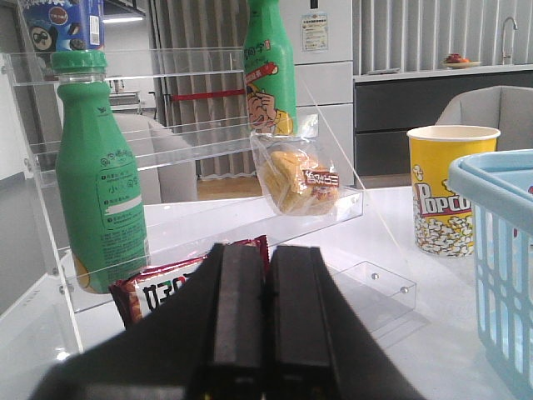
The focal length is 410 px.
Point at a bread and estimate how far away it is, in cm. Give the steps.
Pixel: (296, 196)
Edge pixels: (262, 182), (337, 182)
Size in pixels = 337 - 262 = 75 px
Physical size ~ 9.0 cm
Distance = focal length * physical size / size in pixels = 410 * 9.0 / 75 = 49.2 cm
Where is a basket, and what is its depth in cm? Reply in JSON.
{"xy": [495, 181], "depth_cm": 31.0}
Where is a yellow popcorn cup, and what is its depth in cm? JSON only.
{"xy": [443, 212], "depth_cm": 57.7}
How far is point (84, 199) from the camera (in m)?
0.338
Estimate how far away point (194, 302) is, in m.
0.086
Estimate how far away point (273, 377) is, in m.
0.072
